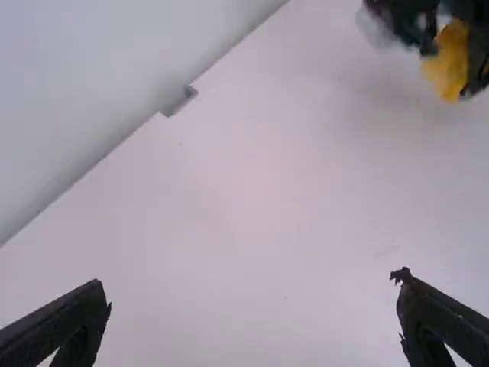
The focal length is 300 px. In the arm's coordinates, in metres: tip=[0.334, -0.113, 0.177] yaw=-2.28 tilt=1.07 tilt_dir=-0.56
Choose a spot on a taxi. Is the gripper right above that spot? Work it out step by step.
Taxi: at (447, 61)
Spot straight below the gripper: (315, 353)
Gap right in the picture ≈ 0.158 m
Gap up in the picture ≈ 0.227 m
Picture right, in the arm's axes = (cos(yaw), sin(yaw)) = (cos(-2.28), sin(-2.28)) = (-0.651, -0.759)
Picture up, in the arm's axes = (-sin(yaw), cos(yaw)) = (0.759, -0.651)
Move = gap right × picture right + gap up × picture up = 0.158 × (-0.651, -0.759) + 0.227 × (0.759, -0.651) = (0.069, -0.268) m
Target = tip + move = (0.334, -0.113) + (0.069, -0.268) = (0.403, -0.381) m
Length of the move = √(0.069² + (-0.268)²) = 0.277 m
Lined up (within 0.02 m)? 0.277 ≥ 0.02, so no
